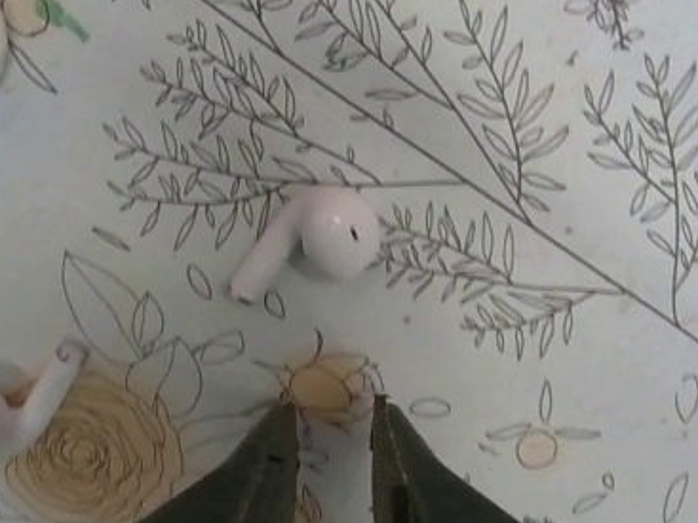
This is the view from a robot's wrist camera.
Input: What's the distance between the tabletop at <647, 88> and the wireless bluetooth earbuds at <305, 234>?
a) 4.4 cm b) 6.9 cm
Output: b
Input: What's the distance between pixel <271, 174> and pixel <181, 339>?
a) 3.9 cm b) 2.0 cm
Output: a
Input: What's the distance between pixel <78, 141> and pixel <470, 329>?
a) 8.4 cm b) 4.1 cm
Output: a
